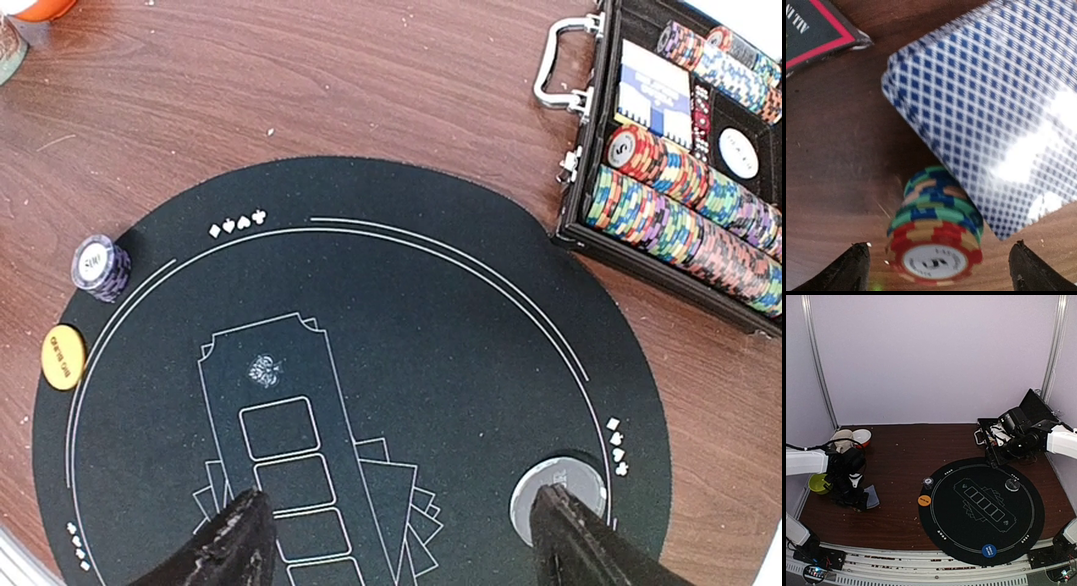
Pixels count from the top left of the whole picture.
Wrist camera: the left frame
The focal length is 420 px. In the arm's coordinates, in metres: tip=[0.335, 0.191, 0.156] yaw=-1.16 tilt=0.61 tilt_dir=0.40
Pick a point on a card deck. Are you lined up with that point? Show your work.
Card deck: at (651, 91)
Spot straight below the gripper: (402, 432)
Offset right in the picture ≈ 0.195 m
Offset up in the picture ≈ 0.226 m
Picture right, in the arm's axes = (cos(yaw), sin(yaw)) = (cos(-1.16), sin(-1.16)) = (0.399, -0.917)
Picture up, in the arm's axes = (-sin(yaw), cos(yaw)) = (0.917, 0.399)
Move = offset right · picture right + offset up · picture up = 0.195 · (0.399, -0.917) + 0.226 · (0.917, 0.399) = (0.285, -0.089) m
New position = tip + move = (0.335, 0.191) + (0.285, -0.089) = (0.620, 0.102) m
Distance to move = √(0.285² + (-0.089)²) = 0.299 m
Lined up (within 0.02 m)? 0.299 ≥ 0.02, so no
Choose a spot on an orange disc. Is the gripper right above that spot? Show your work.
Orange disc: at (61, 356)
Spot straight below the gripper: (402, 432)
Offset right in the picture ≈ -0.252 m
Offset up in the picture ≈ 0.040 m
Picture right, in the arm's axes = (cos(yaw), sin(yaw)) = (cos(-1.16), sin(-1.16)) = (0.399, -0.917)
Picture up, in the arm's axes = (-sin(yaw), cos(yaw)) = (0.917, 0.399)
Move = offset right · picture right + offset up · picture up = -0.252 · (0.399, -0.917) + 0.040 · (0.917, 0.399) = (-0.064, 0.247) m
New position = tip + move = (0.335, 0.191) + (-0.064, 0.247) = (0.271, 0.438) m
Distance to move = √((-0.064)² + 0.247²) = 0.255 m
Lined up (within 0.02 m)? 0.255 ≥ 0.02, so no
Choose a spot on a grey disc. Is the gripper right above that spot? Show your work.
Grey disc: at (584, 481)
Spot straight below the gripper: (402, 432)
Offset right in the picture ≈ 0.112 m
Offset up in the picture ≈ -0.040 m
Picture right, in the arm's axes = (cos(yaw), sin(yaw)) = (cos(-1.16), sin(-1.16)) = (0.399, -0.917)
Picture up, in the arm's axes = (-sin(yaw), cos(yaw)) = (0.917, 0.399)
Move = offset right · picture right + offset up · picture up = 0.112 · (0.399, -0.917) + (-0.040) · (0.917, 0.399) = (0.008, -0.119) m
New position = tip + move = (0.335, 0.191) + (0.008, -0.119) = (0.343, 0.072) m
Distance to move = √(0.008² + (-0.119)²) = 0.119 m
Lined up (within 0.02 m)? 0.119 ≥ 0.02, so no
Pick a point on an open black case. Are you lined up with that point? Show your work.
Open black case: at (575, 184)
Spot straight below the gripper: (402, 432)
Offset right in the picture ≈ 0.109 m
Offset up in the picture ≈ 0.142 m
Picture right, in the arm's axes = (cos(yaw), sin(yaw)) = (cos(-1.16), sin(-1.16)) = (0.399, -0.917)
Picture up, in the arm's axes = (-sin(yaw), cos(yaw)) = (0.917, 0.399)
Move = offset right · picture right + offset up · picture up = 0.109 · (0.399, -0.917) + 0.142 · (0.917, 0.399) = (0.174, -0.043) m
New position = tip + move = (0.335, 0.191) + (0.174, -0.043) = (0.509, 0.148) m
Distance to move = √(0.174² + (-0.043)²) = 0.179 m
Lined up (within 0.02 m)? 0.179 ≥ 0.02, so no
